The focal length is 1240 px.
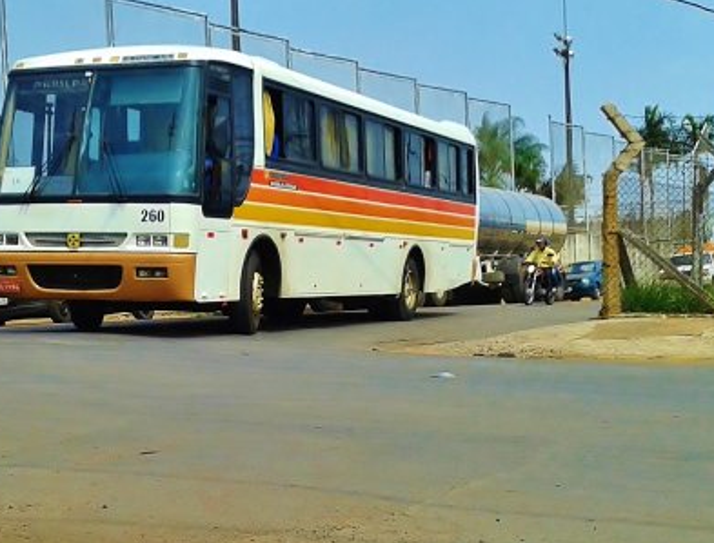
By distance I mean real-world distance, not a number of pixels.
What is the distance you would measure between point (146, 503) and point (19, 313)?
1634cm

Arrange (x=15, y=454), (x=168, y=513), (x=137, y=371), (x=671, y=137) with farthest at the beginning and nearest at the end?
1. (x=671, y=137)
2. (x=137, y=371)
3. (x=15, y=454)
4. (x=168, y=513)

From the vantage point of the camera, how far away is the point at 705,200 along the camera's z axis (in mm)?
18068

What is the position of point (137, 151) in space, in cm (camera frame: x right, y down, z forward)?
(-274, -149, 1539)

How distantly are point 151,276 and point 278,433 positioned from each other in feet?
22.3

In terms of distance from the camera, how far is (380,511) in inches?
266

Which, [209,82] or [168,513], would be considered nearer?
[168,513]

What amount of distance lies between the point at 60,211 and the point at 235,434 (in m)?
7.52

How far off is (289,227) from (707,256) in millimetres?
8721

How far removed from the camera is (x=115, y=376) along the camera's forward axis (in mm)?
11307

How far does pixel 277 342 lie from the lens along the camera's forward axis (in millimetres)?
15905

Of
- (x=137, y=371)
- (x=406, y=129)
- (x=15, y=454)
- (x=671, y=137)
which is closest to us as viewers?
(x=15, y=454)

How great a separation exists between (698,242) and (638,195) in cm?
242

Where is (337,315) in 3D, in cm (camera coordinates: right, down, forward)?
(-40, 86, 2446)

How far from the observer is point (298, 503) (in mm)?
6939

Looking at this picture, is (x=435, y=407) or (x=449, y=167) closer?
(x=435, y=407)

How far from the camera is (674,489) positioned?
710 cm

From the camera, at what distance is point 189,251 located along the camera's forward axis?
1514 cm

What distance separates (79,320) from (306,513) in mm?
11381

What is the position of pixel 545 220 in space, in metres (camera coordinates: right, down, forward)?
(5.97, -1.61, 39.43)

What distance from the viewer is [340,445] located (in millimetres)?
8343

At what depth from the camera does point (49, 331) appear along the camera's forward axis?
56.6ft
